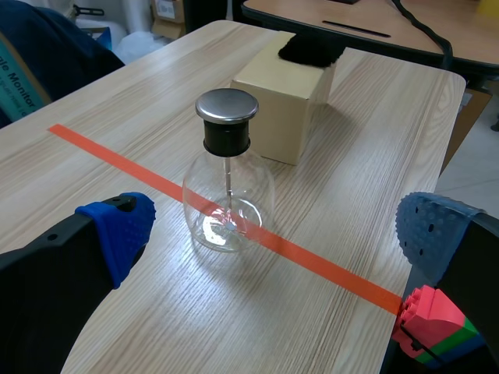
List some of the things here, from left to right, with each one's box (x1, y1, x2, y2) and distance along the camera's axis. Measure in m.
dark blue bag: [0, 0, 123, 128], 0.531 m
orange tape strip: [49, 124, 402, 315], 0.294 m
white plastic bag: [114, 31, 170, 65], 1.959 m
clear glass bottle: [182, 89, 274, 252], 0.276 m
beige box: [231, 32, 335, 165], 0.345 m
black fuzzy object: [278, 34, 345, 68], 0.403 m
colorful toy block: [392, 286, 484, 369], 0.251 m
cardboard box: [441, 88, 492, 175], 0.739 m

